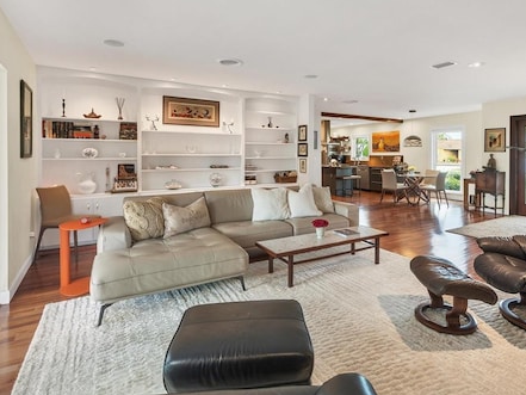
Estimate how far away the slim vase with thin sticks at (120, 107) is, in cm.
519.3
